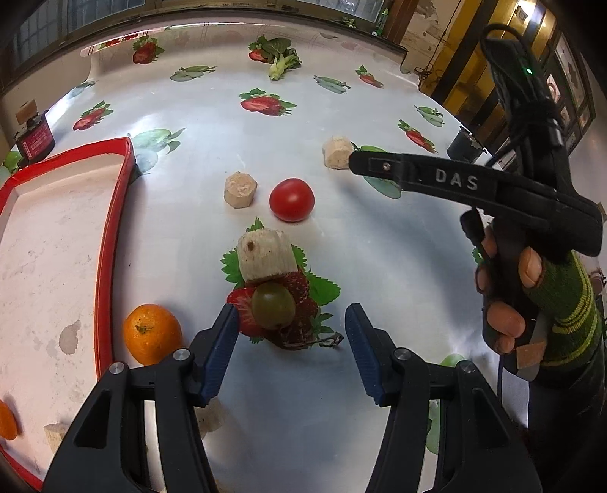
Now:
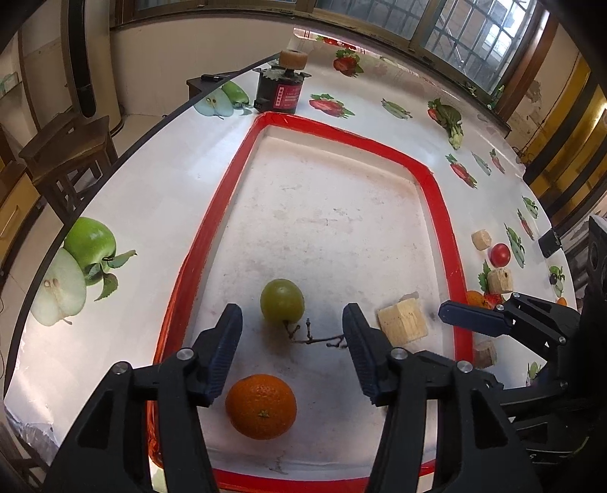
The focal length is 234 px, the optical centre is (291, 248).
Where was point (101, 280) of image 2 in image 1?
out of view
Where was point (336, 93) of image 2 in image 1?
[114, 93]
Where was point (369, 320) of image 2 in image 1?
[39, 359]
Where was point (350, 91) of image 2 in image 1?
[136, 81]
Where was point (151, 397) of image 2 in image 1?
on the gripper
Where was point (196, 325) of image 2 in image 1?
out of view
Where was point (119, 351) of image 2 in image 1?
out of view
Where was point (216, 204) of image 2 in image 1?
out of view
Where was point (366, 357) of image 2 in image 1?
on the gripper
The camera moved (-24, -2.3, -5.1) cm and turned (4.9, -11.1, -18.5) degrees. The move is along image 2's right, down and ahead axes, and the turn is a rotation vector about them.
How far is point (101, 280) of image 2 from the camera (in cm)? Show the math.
Same point in image 1: out of view, so can't triangulate
Depth by eye ≈ 12.3 cm
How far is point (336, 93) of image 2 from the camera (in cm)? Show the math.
Same point in image 1: (114, 93)
Lens distortion: too large to triangulate
Depth by eye ≈ 36.7 cm
